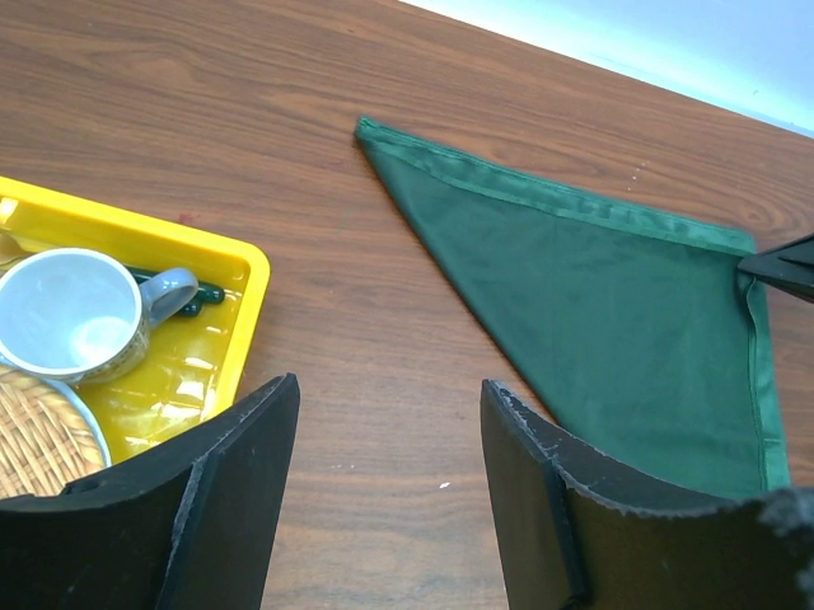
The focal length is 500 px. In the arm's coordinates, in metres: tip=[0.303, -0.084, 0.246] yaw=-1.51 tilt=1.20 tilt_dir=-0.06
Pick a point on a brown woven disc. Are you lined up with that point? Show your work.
Brown woven disc: pixel (48, 447)
Where the gripper would land, going straight down: (305, 445)
Offset right in the picture ≈ -0.146 m
Offset up in the picture ≈ -0.007 m
Picture right, in the arm's axes = (cos(yaw), sin(yaw)) = (cos(-1.51), sin(-1.51)) = (0.061, -0.998)
Picture up, in the arm's axes = (-sin(yaw), cos(yaw)) = (0.998, 0.061)
Move = offset right * picture right + offset up * picture up = -0.146 * (0.061, -0.998) + (-0.007) * (0.998, 0.061) = (-0.016, 0.145) m
Target = tip + move = (0.303, -0.084) + (-0.016, 0.145) = (0.287, 0.061) m
Distance to move = sqrt((-0.016)^2 + 0.145^2) = 0.146 m
Lined up (within 0.02 m)? 0.146 >= 0.02, so no
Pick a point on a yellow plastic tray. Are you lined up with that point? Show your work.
Yellow plastic tray: pixel (187, 378)
Where the gripper would land, going straight down: (305, 445)
Offset right in the picture ≈ -0.084 m
Offset up in the picture ≈ 0.043 m
Picture right, in the arm's axes = (cos(yaw), sin(yaw)) = (cos(-1.51), sin(-1.51)) = (0.061, -0.998)
Picture up, in the arm's axes = (-sin(yaw), cos(yaw)) = (0.998, 0.061)
Move = offset right * picture right + offset up * picture up = -0.084 * (0.061, -0.998) + 0.043 * (0.998, 0.061) = (0.038, 0.086) m
Target = tip + move = (0.303, -0.084) + (0.038, 0.086) = (0.341, 0.002) m
Distance to move = sqrt(0.038^2 + 0.086^2) = 0.094 m
Lined up (within 0.02 m)? 0.094 >= 0.02, so no
